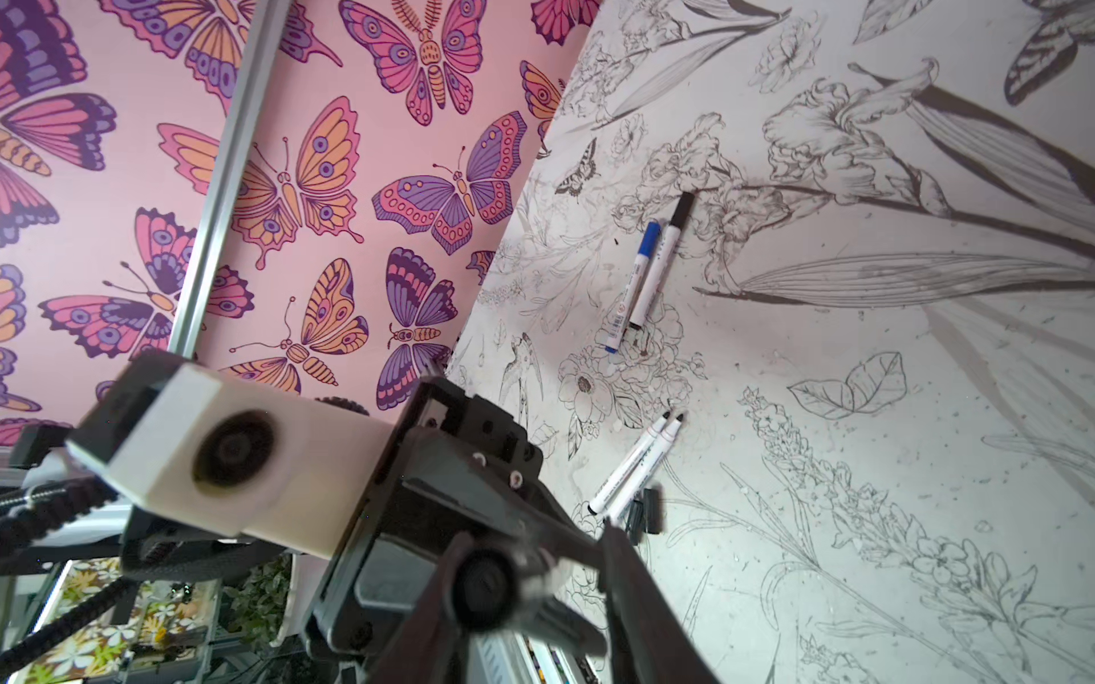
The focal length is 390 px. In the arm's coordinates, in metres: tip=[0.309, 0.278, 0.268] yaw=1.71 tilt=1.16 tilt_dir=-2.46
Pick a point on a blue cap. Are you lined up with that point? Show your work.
Blue cap: pixel (652, 233)
Going straight down, the gripper lands at: (842, 533)
Error right in the image ≈ -0.086 m
Error up in the image ≈ 0.265 m
Image right, in the arm's axes = (cos(yaw), sin(yaw)) = (cos(1.71), sin(1.71)) = (-0.139, 0.990)
Image up, in the arm's axes = (-sin(yaw), cos(yaw)) = (-0.990, -0.139)
Move = error right × image right + error up × image up = -0.086 × (-0.139, 0.990) + 0.265 × (-0.990, -0.139) = (-0.250, -0.122) m
New position = tip + move = (0.309, 0.278) + (-0.250, -0.122) = (0.059, 0.156) m
Length of the move = √((-0.250)² + (-0.122)²) = 0.278 m
Lined up (within 0.02 m)? 0.278 ≥ 0.02, so no
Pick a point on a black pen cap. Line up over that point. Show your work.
Black pen cap: pixel (682, 210)
Going straight down, the gripper lands at: (842, 533)
Error right in the image ≈ -0.052 m
Error up in the image ≈ 0.273 m
Image right, in the arm's axes = (cos(yaw), sin(yaw)) = (cos(1.71), sin(1.71)) = (-0.139, 0.990)
Image up, in the arm's axes = (-sin(yaw), cos(yaw)) = (-0.990, -0.139)
Move = error right × image right + error up × image up = -0.052 × (-0.139, 0.990) + 0.273 × (-0.990, -0.139) = (-0.263, -0.089) m
New position = tip + move = (0.309, 0.278) + (-0.263, -0.089) = (0.046, 0.189) m
Length of the move = √((-0.263)² + (-0.089)²) = 0.278 m
Already lined up (within 0.02 m)? 0.278 ≥ 0.02, so no
